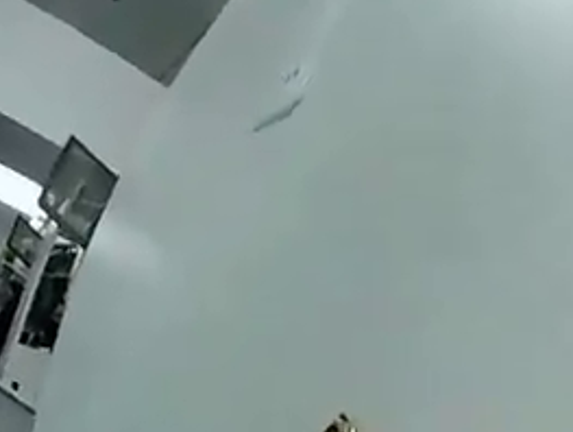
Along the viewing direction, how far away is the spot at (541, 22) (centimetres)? It's roughly 18.1 centimetres from the lens.
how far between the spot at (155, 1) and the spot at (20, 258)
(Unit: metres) About 2.026 metres.
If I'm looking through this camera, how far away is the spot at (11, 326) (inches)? Somewhere near 91.4 inches.
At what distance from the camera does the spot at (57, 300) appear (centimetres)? Looks like 269.8 centimetres.
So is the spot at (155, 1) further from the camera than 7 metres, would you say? no
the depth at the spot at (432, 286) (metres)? It's 0.152 metres away.
